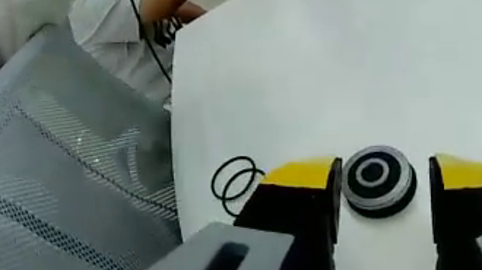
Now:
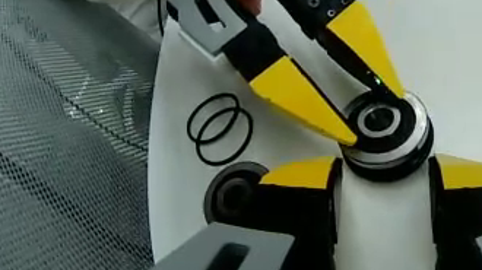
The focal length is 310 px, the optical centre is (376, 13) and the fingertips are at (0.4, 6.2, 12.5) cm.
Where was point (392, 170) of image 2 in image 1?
[386, 209]
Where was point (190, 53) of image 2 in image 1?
[202, 118]
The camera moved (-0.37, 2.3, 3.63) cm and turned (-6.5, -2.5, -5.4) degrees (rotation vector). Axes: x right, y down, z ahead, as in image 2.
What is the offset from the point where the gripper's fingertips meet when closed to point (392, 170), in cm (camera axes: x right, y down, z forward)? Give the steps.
Match in image 1: (386, 209)
Lens distortion: too large to triangulate
Depth by eye ≈ 11.5 cm
Right of the camera ≈ 0.7 cm
Down from the camera ≈ 6.4 cm
From the fingertips = (right, down, depth) − fingertips = (0.7, 6.4, 11.5) − (0.4, 6.2, 12.5) = (0.3, 0.2, -1.0) cm
Between the fingers? yes
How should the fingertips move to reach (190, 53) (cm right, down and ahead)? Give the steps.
Match in image 1: (202, 118)
Lens distortion: too large to triangulate
Depth by eye ≈ 24.5 cm
Right of the camera ≈ -17.0 cm
Down from the camera ≈ 3.7 cm
From the fingertips = (right, down, depth) − fingertips = (-17.0, 3.7, 24.5) − (0.4, 6.2, 12.5) = (-17.4, -2.5, 12.0) cm
Between the fingers? no
